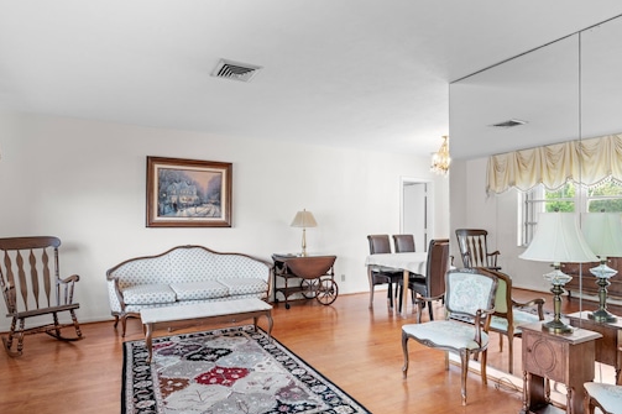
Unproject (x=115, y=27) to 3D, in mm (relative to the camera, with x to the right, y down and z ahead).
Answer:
(-1118, -1023, 2124)

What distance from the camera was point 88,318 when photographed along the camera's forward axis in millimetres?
4104

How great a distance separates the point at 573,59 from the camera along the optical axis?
2.40 meters

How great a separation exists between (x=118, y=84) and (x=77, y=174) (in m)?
1.58

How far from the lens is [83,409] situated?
226 centimetres

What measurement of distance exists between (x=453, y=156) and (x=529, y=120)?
0.69 meters

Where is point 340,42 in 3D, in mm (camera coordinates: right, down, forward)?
(181, -1023, 2375)

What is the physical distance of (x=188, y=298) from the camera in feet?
13.0

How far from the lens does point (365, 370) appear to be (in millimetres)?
2922

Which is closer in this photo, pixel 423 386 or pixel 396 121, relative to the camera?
pixel 423 386

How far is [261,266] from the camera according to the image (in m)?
4.88

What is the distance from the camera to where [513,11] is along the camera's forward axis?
2056 millimetres

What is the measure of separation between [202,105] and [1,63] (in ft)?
5.04

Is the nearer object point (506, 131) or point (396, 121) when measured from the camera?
point (506, 131)

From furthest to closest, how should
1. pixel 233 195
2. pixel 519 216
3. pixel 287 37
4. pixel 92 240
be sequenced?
pixel 233 195 > pixel 92 240 > pixel 519 216 > pixel 287 37

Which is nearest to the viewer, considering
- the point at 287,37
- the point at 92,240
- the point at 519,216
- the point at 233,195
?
the point at 287,37

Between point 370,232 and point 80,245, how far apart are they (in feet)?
13.1

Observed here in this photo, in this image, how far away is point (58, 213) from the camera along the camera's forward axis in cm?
399

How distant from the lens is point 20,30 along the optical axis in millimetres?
2137

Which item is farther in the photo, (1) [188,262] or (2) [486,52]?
(1) [188,262]

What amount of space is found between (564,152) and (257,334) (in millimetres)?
2953

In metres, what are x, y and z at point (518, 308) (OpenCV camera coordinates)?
(1.48, 0.72, 2.76)

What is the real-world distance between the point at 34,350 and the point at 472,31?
4.22 m
